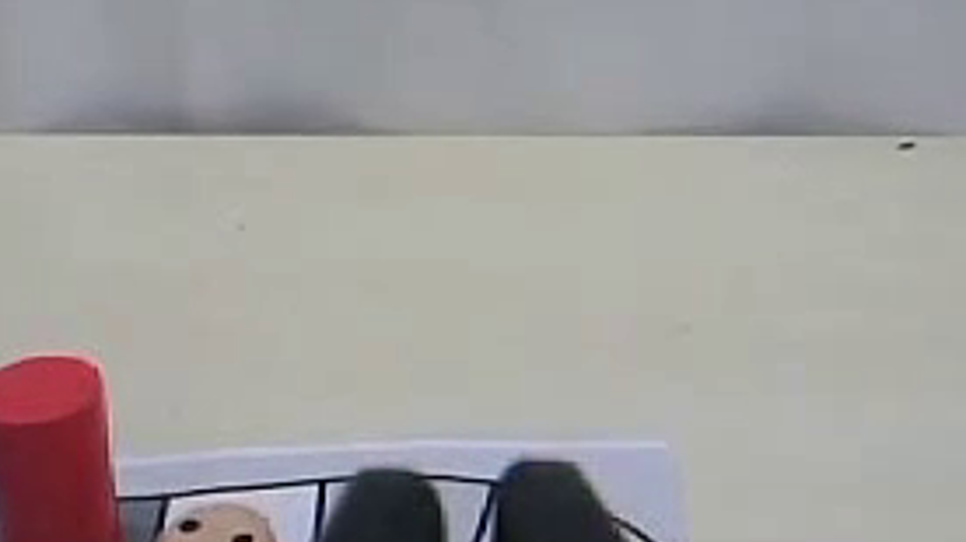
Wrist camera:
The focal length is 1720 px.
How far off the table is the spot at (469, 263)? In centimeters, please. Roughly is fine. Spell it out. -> Zero centimetres.
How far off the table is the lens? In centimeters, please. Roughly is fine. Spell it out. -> Twenty-nine centimetres.
